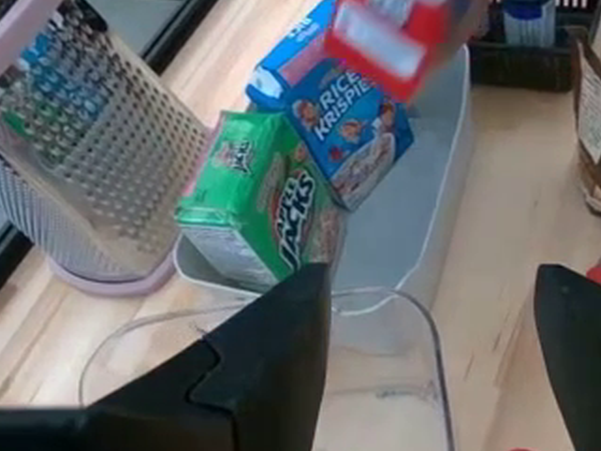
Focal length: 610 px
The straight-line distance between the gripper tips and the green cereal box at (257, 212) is 8.3 inches.
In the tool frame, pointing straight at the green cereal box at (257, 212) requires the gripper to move down.
